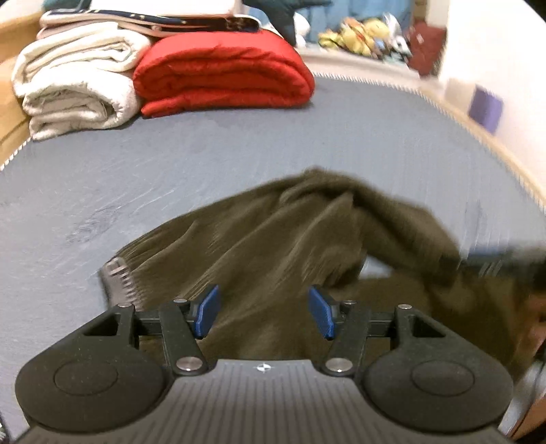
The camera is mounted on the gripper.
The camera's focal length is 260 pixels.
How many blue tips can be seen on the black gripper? There are two blue tips on the gripper.
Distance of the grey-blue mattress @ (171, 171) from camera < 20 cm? nope
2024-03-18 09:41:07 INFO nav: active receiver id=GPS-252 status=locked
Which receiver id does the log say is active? The active receiver id is GPS-252.
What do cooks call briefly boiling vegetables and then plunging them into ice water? Blanching
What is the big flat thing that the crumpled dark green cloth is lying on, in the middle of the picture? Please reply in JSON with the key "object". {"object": "mattress"}
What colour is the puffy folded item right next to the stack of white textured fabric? The puffy folded item is red.
